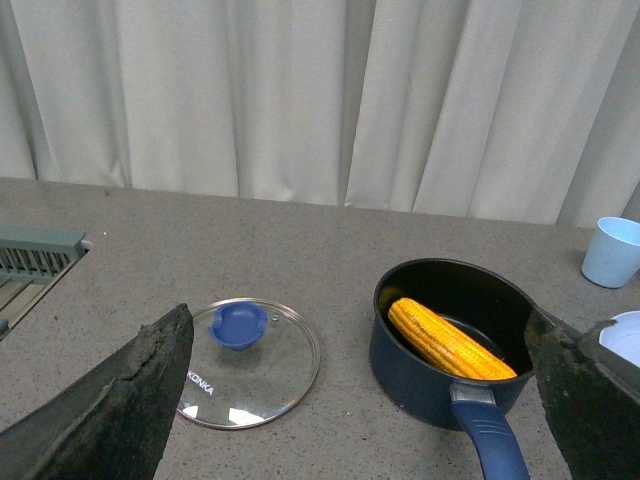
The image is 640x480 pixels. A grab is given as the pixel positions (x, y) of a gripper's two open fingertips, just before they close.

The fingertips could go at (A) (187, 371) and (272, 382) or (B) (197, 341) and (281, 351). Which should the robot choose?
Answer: B

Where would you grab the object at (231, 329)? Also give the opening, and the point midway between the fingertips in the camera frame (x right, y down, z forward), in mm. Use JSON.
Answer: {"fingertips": [[201, 347], [277, 339]], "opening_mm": 79, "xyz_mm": [-83, 101, 416]}

